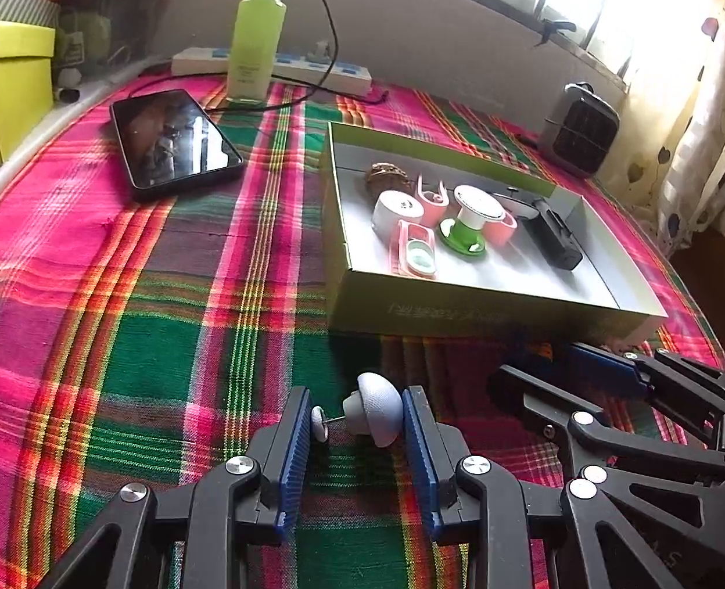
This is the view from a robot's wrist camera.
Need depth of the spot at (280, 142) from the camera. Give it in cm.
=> 25.7
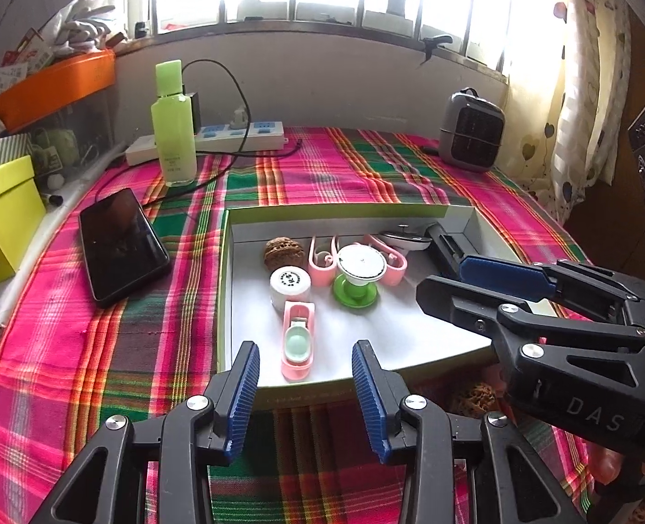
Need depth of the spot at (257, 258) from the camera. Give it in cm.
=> 22.2
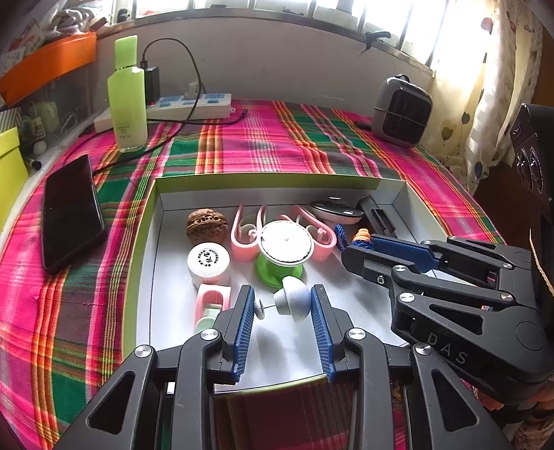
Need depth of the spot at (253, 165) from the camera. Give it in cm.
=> 24.0
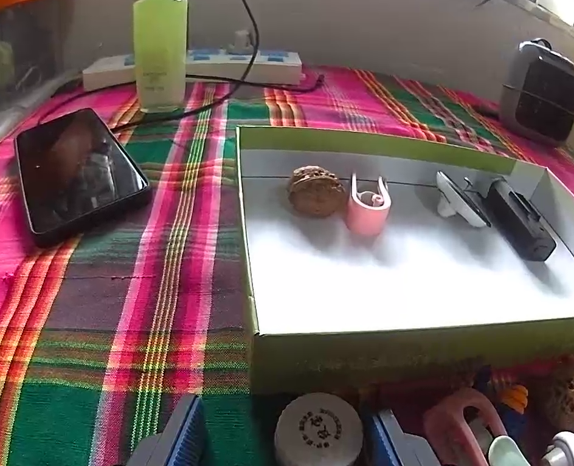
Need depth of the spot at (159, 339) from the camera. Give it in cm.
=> 13.8
